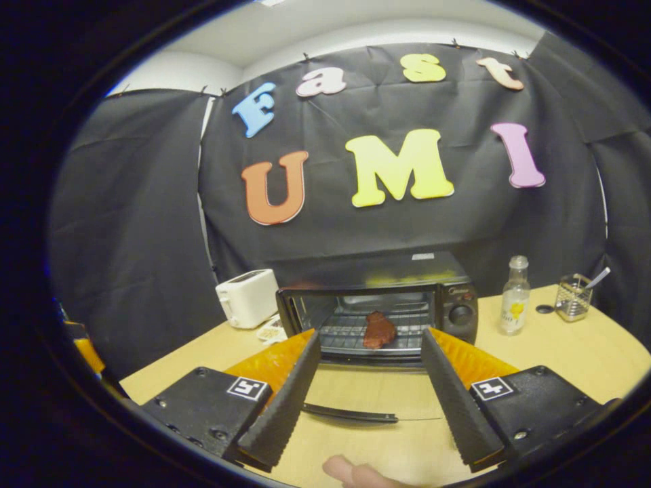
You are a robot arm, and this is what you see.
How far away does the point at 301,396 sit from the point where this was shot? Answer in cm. 8.8 cm
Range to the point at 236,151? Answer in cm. 88.3 cm
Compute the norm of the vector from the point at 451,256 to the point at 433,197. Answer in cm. 31.0 cm
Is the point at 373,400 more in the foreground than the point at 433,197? yes
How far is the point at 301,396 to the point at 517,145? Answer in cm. 94.9 cm
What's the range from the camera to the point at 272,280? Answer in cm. 80.1 cm
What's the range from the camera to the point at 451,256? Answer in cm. 43.4 cm
